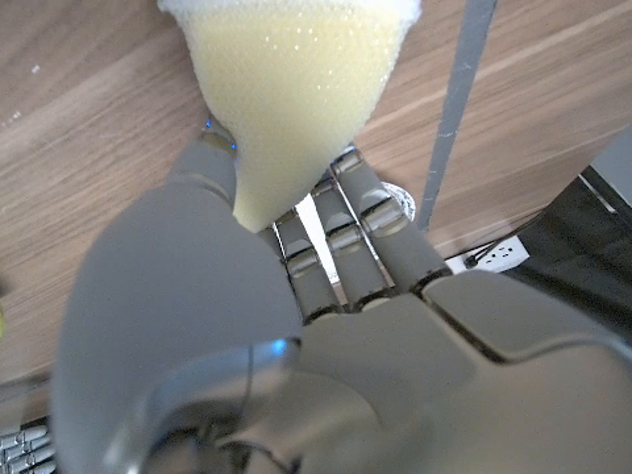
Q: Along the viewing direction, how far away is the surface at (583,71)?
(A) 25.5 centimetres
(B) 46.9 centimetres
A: (A)
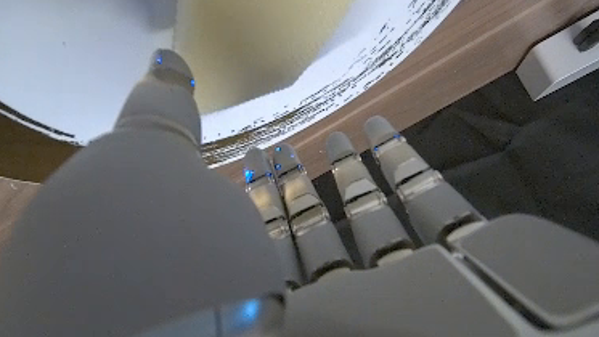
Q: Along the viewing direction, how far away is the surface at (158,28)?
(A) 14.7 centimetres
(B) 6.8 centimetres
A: (A)
